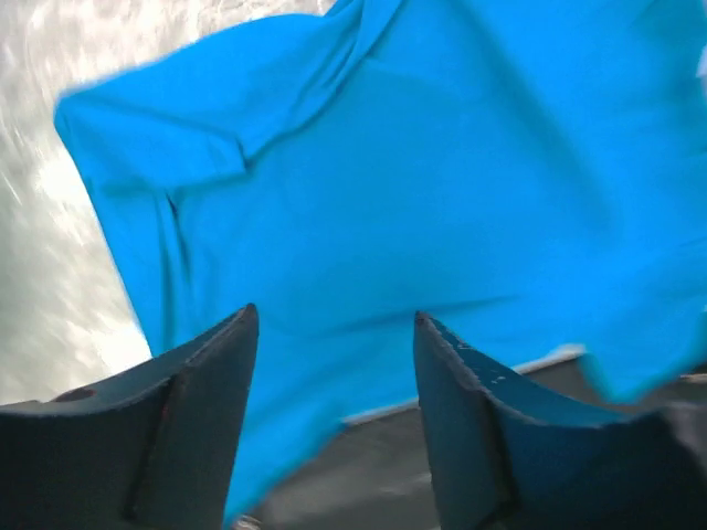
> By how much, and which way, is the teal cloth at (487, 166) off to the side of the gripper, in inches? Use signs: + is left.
-4.5
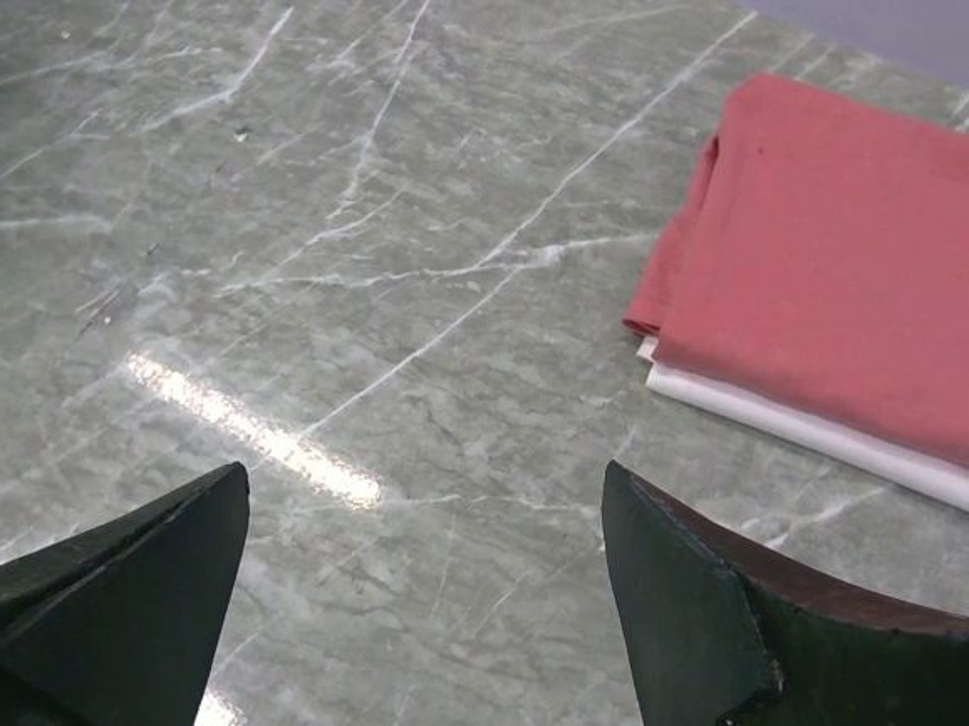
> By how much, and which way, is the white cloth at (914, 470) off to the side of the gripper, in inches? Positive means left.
-10.2
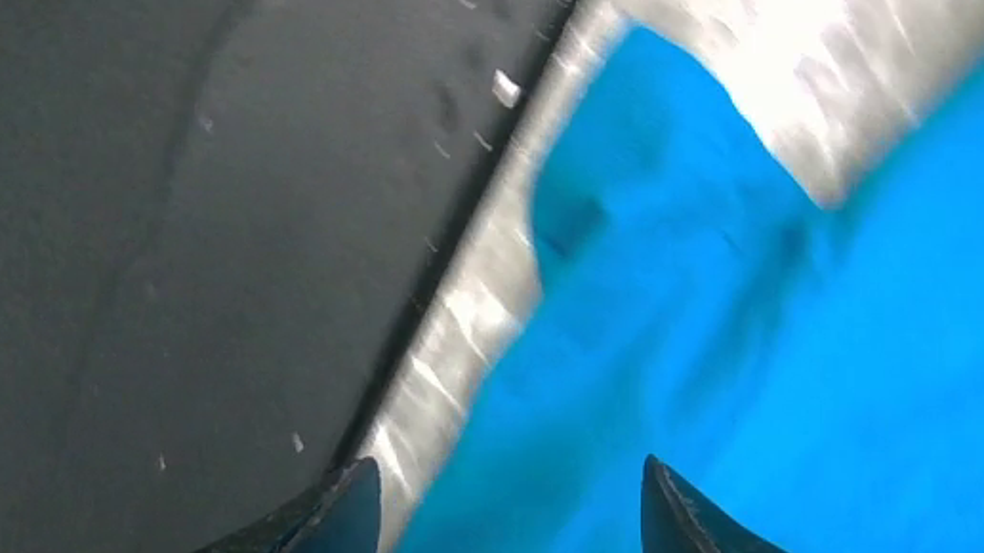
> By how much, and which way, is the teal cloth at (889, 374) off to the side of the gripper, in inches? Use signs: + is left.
-4.0
